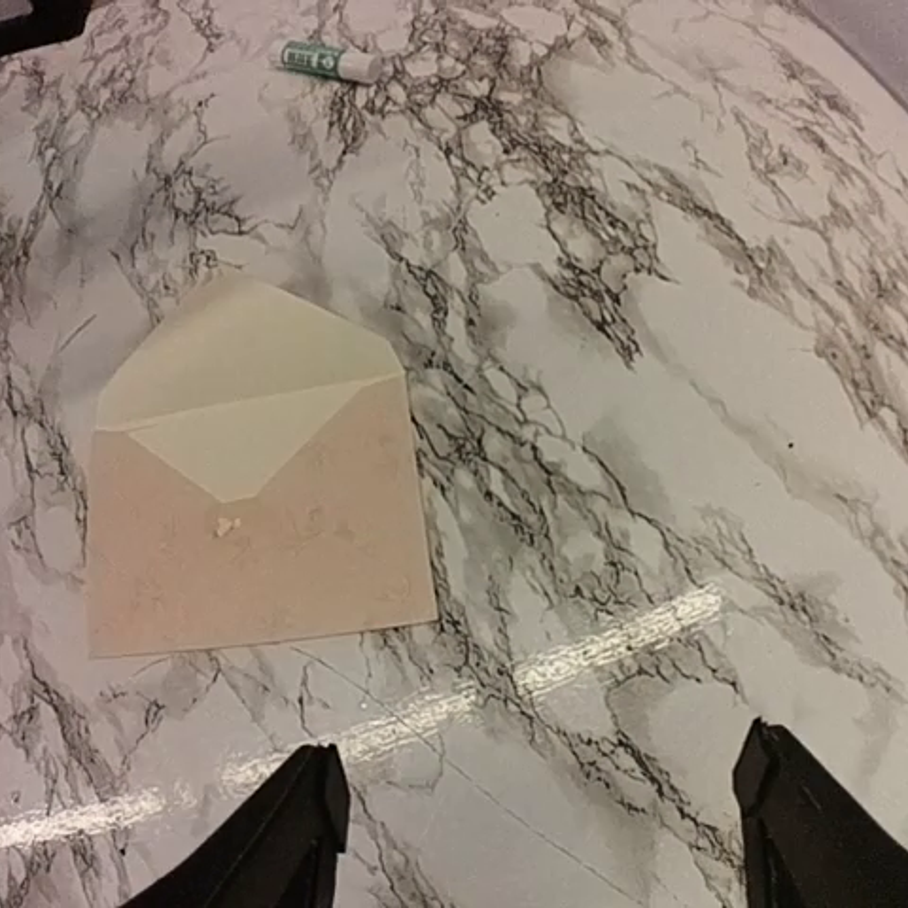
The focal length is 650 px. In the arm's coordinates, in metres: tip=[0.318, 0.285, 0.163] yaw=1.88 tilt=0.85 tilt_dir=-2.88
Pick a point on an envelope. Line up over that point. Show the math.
Envelope: pixel (258, 515)
Spot straight below the gripper: (504, 738)
Error right in the picture ~ -0.105 m
Error up in the picture ~ 0.088 m
Picture right, in the arm's axes = (cos(yaw), sin(yaw)) = (cos(1.88), sin(1.88)) = (-0.304, 0.953)
Picture up, in the arm's axes = (-sin(yaw), cos(yaw)) = (-0.953, -0.304)
Move = error right * picture right + error up * picture up = -0.105 * (-0.304, 0.953) + 0.088 * (-0.953, -0.304) = (-0.052, -0.127) m
New position = tip + move = (0.318, 0.285) + (-0.052, -0.127) = (0.266, 0.158) m
Length of the move = sqrt((-0.052)**2 + (-0.127)**2) = 0.137 m
Lined up before the move (within 0.02 m)? 0.137 >= 0.02, so no
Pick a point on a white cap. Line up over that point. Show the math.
White cap: pixel (358, 67)
Spot straight below the gripper: (504, 738)
Error right in the picture ~ -0.095 m
Error up in the picture ~ 0.373 m
Picture right, in the arm's axes = (cos(yaw), sin(yaw)) = (cos(1.88), sin(1.88)) = (-0.304, 0.953)
Picture up, in the arm's axes = (-sin(yaw), cos(yaw)) = (-0.953, -0.304)
Move = error right * picture right + error up * picture up = -0.095 * (-0.304, 0.953) + 0.373 * (-0.953, -0.304) = (-0.327, -0.204) m
New position = tip + move = (0.318, 0.285) + (-0.327, -0.204) = (-0.009, 0.081) m
Length of the move = sqrt((-0.327)**2 + (-0.204)**2) = 0.385 m
Lined up before the move (within 0.02 m)? 0.385 >= 0.02, so no
